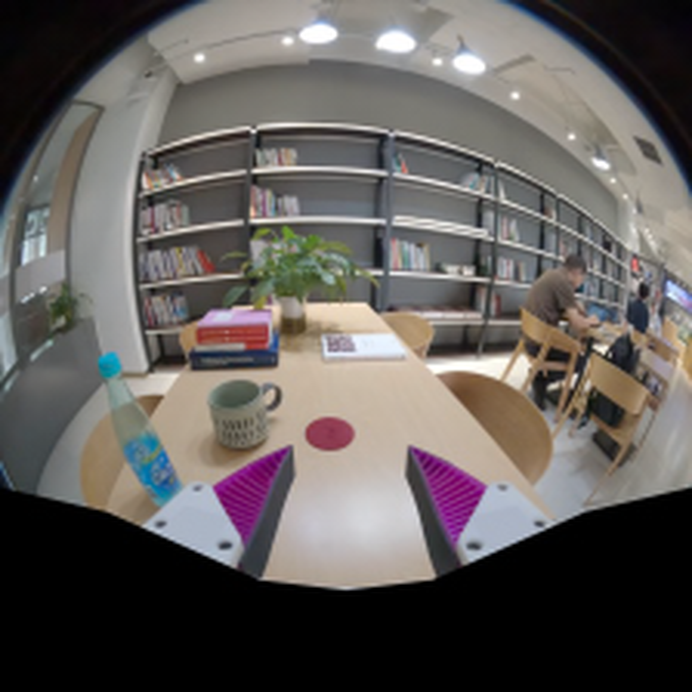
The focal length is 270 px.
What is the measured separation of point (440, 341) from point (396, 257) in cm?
106.7

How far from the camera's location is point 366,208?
2.133m

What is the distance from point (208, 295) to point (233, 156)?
1.288 m

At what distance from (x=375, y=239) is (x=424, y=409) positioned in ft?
6.640

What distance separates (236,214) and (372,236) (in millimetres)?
1203

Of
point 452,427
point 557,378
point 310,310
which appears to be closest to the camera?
point 452,427

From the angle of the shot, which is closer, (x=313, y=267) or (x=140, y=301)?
(x=313, y=267)

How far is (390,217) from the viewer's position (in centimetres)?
189.1

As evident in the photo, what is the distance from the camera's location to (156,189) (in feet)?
4.863

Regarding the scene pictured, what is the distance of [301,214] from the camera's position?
81.41 inches

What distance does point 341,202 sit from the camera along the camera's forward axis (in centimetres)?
208.1

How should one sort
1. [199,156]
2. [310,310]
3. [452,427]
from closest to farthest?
[452,427], [310,310], [199,156]

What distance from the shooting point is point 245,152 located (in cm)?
174.7

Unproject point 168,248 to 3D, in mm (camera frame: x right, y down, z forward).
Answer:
(-1616, -872, 1924)

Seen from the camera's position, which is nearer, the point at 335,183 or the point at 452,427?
the point at 452,427

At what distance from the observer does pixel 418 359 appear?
0.769 m

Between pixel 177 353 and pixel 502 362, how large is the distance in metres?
3.375

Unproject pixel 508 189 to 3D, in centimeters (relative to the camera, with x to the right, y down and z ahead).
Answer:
(174.4, -168.1, 215.6)

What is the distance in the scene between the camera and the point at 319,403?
1.832 feet

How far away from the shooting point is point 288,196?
198.2 cm

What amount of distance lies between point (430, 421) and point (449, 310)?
214.8cm

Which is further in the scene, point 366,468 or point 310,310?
point 310,310

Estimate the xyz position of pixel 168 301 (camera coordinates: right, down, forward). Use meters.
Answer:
(-1.564, -0.385, 1.961)
